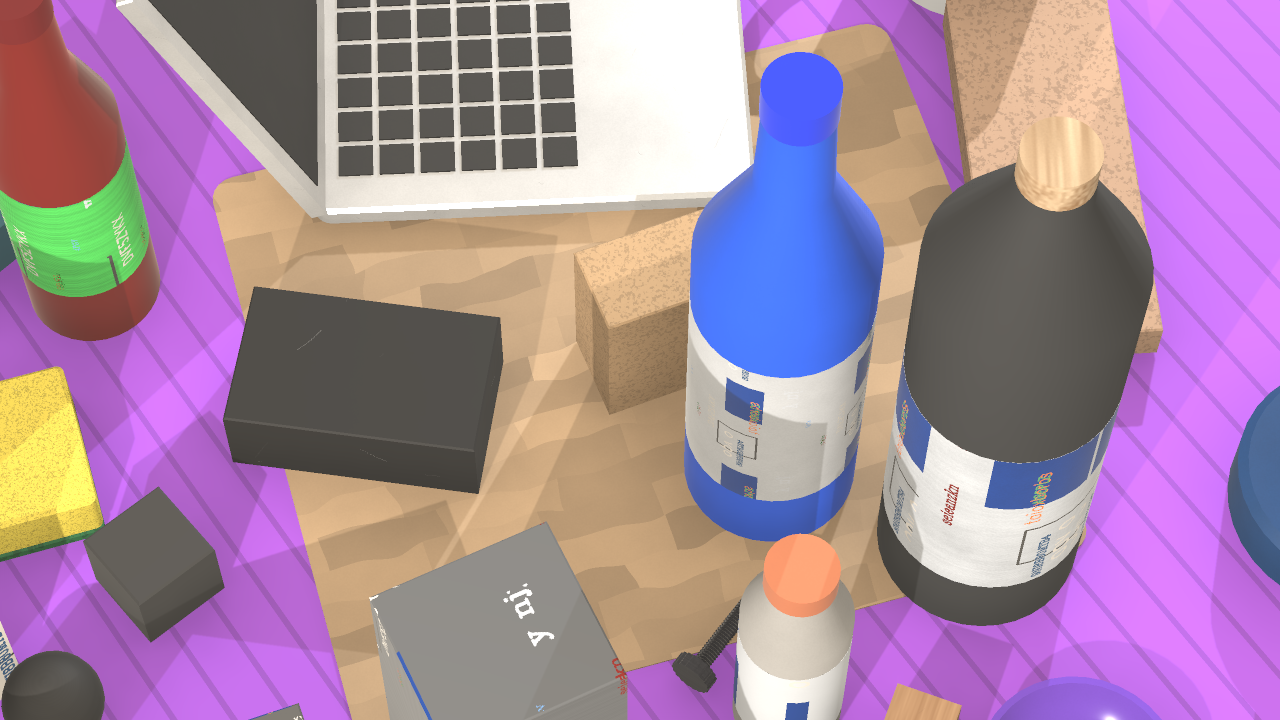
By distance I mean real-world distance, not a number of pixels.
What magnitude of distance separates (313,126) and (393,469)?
0.178 m

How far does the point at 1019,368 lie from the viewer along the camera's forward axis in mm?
1171

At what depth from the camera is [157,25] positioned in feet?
4.346

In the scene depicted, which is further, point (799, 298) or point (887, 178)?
point (887, 178)

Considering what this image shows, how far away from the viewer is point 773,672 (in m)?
1.269

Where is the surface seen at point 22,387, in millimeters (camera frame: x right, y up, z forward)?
(-271, -12, 1390)

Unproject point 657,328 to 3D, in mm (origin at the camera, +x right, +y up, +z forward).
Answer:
(8, 14, 1368)

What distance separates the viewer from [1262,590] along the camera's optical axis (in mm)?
1381

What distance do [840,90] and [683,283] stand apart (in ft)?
0.765

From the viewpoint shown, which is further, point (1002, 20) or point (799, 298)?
point (1002, 20)

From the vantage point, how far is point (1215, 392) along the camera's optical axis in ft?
4.688

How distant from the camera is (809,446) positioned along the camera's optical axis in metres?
1.316

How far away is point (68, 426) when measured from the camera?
1.381m

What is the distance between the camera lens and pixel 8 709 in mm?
1317

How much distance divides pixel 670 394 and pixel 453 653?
0.990 feet

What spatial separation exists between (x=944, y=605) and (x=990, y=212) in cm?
26.4

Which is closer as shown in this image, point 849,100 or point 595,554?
point 595,554
